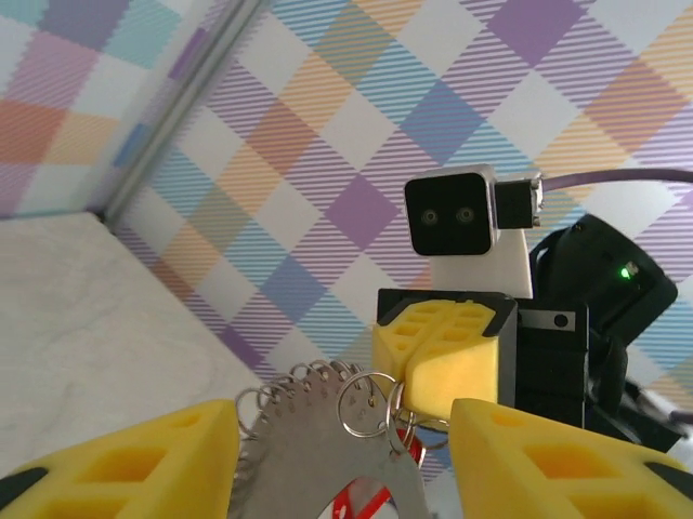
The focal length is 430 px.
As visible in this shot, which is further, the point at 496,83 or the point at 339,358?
the point at 339,358

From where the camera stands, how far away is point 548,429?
0.242 feet

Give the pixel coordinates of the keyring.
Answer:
(309, 434)

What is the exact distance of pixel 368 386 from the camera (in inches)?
5.86

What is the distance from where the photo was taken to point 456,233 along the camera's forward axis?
0.684 ft

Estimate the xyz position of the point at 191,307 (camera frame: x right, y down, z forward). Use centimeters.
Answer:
(-27.0, 8.5, 76.9)

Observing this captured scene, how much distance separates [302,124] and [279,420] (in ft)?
1.870

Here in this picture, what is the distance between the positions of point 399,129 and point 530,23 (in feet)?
0.714

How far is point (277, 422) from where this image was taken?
16.8cm

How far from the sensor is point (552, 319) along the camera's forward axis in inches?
7.74

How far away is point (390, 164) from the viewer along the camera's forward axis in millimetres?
645

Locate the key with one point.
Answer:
(363, 504)

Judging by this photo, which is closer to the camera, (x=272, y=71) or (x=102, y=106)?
(x=102, y=106)

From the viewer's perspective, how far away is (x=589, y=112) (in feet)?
1.859

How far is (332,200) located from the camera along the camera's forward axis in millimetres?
676

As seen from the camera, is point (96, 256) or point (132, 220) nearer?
point (96, 256)

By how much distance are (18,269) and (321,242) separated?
15.98 inches

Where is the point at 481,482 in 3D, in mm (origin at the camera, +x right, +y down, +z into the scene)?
(25, 40, 76)

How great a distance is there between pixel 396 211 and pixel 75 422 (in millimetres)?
486
